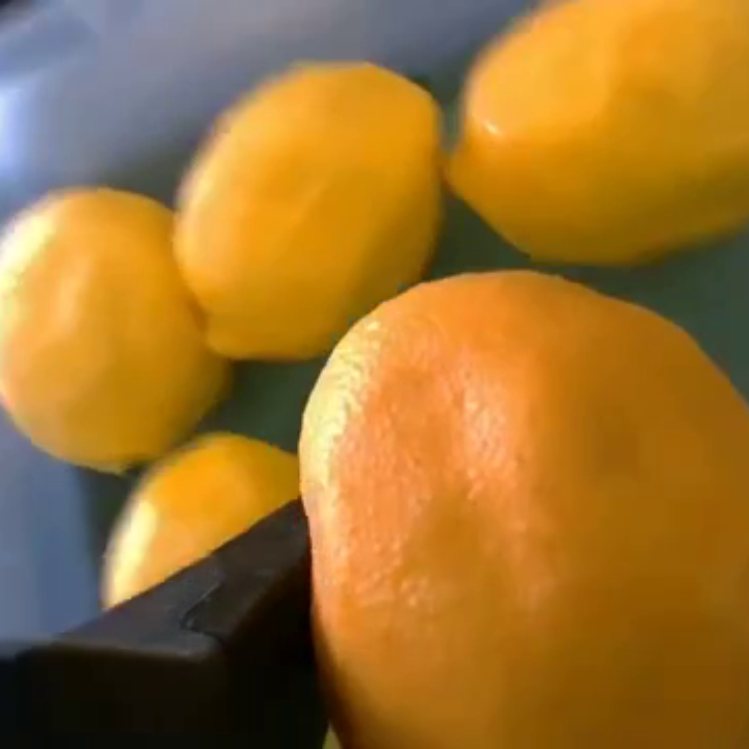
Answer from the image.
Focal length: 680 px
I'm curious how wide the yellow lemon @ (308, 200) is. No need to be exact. 2 inches
